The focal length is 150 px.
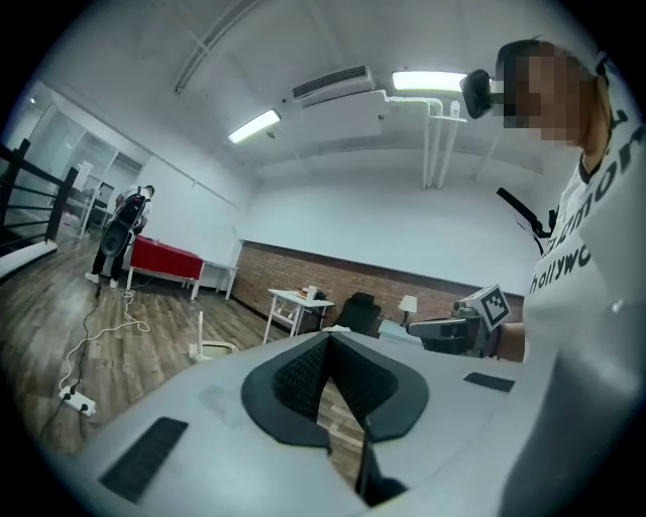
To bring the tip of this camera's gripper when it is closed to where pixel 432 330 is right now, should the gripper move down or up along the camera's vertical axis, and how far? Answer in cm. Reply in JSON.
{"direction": "down", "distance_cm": 7.1}

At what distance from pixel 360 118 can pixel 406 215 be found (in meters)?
1.402

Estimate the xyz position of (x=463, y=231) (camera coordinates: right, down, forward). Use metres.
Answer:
(1.853, -0.352, 1.633)

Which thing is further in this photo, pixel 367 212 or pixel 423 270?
pixel 367 212

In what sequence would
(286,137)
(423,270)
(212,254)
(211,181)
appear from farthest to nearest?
(212,254)
(211,181)
(286,137)
(423,270)

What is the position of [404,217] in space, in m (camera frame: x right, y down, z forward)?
(1.125, -0.581, 2.026)

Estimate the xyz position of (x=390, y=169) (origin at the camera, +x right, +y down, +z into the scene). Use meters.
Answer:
(1.095, -1.524, 2.294)

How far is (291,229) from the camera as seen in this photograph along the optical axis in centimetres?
282.6

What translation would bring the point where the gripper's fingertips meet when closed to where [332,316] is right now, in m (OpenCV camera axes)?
(0.088, 0.830, 2.093)

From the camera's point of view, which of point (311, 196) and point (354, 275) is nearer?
point (354, 275)

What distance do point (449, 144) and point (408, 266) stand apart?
1580mm

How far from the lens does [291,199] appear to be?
3.045 m

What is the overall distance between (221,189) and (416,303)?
165.30 inches

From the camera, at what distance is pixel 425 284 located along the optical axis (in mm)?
1802

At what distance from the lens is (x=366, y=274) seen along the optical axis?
2.168 metres

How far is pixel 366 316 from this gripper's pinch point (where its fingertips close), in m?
1.890

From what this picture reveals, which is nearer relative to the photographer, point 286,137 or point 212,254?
point 286,137

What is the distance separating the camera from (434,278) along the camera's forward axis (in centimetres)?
169.8

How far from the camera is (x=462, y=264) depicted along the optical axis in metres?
1.564

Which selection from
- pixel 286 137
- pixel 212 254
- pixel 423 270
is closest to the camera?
pixel 423 270

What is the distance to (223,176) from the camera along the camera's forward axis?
2839 millimetres

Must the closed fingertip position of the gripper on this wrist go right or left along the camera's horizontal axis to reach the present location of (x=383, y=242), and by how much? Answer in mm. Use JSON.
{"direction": "right", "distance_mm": 793}

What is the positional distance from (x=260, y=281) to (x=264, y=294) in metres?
0.304

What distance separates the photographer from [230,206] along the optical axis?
3.198 m

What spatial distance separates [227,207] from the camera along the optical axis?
10.311 feet

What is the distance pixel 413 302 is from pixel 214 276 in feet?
13.146

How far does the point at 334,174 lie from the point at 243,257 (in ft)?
9.129
